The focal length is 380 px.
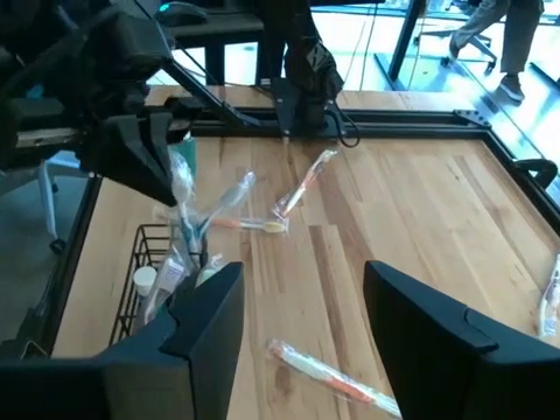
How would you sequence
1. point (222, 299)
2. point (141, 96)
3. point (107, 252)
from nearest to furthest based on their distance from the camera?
point (222, 299), point (141, 96), point (107, 252)

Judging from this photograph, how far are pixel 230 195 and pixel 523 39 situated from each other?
9.585 ft

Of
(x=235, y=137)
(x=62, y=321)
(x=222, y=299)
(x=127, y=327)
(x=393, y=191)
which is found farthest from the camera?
(x=235, y=137)

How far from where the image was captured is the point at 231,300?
8.3 cm

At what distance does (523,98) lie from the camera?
2.731m

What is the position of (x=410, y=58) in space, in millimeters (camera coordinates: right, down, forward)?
(1011, -1177, 2934)

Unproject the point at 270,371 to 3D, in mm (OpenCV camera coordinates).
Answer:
(-11, 178, 415)

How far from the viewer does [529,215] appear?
2.073 feet

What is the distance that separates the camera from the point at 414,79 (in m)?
2.774

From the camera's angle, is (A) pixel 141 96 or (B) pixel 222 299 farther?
(A) pixel 141 96

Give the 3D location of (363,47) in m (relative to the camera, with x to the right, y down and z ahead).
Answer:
(0.662, -1.296, 2.999)

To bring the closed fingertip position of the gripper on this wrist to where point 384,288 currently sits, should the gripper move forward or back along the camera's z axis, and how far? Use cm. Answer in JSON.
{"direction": "back", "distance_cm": 1.9}

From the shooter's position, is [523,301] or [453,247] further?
[453,247]

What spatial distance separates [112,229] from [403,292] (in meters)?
0.520

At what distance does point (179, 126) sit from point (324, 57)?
34.3cm

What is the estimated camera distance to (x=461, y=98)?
875 millimetres

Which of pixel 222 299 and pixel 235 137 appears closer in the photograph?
pixel 222 299

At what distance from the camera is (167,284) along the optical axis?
29.2 centimetres

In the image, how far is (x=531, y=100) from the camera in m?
2.738

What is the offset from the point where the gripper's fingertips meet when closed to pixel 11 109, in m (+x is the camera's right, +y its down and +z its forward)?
(-0.176, -0.081, 0.120)

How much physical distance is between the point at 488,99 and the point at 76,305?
2.977 metres

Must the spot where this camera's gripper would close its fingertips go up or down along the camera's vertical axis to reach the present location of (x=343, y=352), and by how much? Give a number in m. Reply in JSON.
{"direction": "down", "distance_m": 0.148}

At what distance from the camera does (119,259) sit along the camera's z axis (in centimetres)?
49.7

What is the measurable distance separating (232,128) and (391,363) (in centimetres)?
64.7

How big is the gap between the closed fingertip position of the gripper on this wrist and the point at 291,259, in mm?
417

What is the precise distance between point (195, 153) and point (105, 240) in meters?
0.197

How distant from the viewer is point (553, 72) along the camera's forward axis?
2.913m
